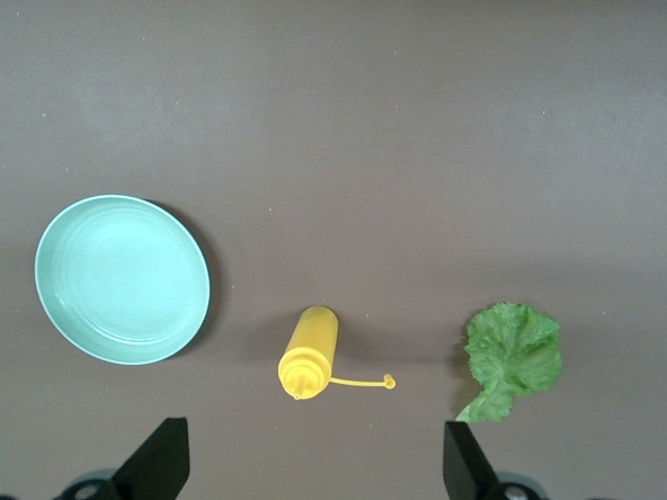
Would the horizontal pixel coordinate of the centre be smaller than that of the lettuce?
Yes.

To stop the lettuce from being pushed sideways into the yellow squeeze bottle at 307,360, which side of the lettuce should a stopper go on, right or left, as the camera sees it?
Left.

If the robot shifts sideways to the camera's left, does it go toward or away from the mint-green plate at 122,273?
Toward.

